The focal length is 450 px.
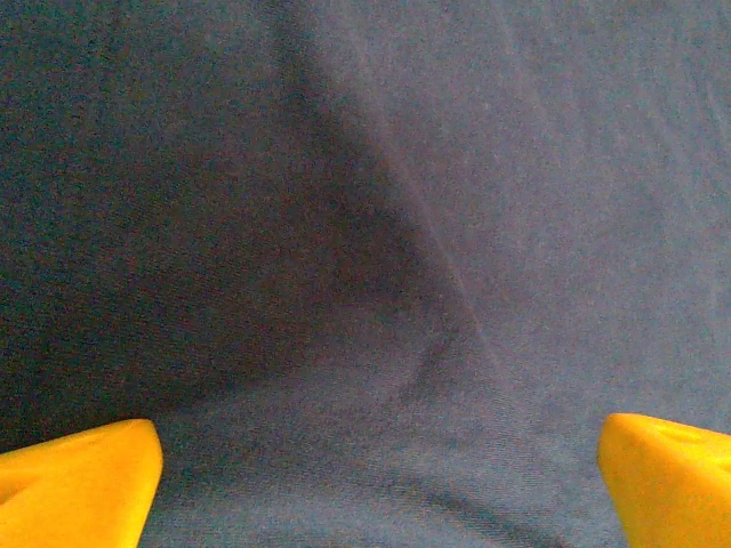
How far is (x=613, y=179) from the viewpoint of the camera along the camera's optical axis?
8.07 inches

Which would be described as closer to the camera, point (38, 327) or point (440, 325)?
point (38, 327)

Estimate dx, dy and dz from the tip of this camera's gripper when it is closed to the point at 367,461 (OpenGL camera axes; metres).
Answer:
(-0.002, -0.018, -0.031)

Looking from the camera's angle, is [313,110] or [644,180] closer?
[313,110]

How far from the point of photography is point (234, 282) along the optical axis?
0.359 ft

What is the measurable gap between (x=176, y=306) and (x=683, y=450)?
0.103 meters

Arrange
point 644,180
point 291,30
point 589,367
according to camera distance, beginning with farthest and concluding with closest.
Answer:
point 644,180 → point 589,367 → point 291,30

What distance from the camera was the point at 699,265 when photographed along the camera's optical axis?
0.797 feet

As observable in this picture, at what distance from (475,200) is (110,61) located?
0.113 metres

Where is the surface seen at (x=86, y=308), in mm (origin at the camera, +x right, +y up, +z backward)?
(-60, -7, -93)

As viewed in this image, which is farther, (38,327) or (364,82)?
(364,82)

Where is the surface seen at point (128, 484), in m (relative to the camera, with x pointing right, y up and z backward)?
(-0.046, -0.040, -0.084)

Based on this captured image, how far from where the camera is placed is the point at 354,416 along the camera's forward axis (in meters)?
0.124

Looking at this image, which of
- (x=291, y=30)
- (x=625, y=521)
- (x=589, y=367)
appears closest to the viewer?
(x=625, y=521)

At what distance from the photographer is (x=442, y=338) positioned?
143 millimetres

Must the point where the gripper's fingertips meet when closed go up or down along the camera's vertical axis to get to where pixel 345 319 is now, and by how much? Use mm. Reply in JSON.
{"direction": "up", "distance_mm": 22}

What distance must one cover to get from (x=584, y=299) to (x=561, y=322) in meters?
0.019

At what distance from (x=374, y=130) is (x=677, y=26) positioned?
9.28 inches

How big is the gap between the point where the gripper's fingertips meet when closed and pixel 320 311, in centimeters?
4.0

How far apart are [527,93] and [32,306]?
17.7 centimetres

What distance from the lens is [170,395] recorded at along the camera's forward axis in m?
0.100

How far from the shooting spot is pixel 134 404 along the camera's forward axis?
96 mm

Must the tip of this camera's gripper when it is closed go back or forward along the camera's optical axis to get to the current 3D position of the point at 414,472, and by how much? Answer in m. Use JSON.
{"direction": "forward", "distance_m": 0.038}

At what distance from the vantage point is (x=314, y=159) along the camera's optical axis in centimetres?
12.4

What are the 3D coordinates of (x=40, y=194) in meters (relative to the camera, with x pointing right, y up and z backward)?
(-0.068, 0.016, -0.090)

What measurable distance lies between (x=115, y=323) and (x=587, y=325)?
0.171m

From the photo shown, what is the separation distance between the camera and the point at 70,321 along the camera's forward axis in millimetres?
91
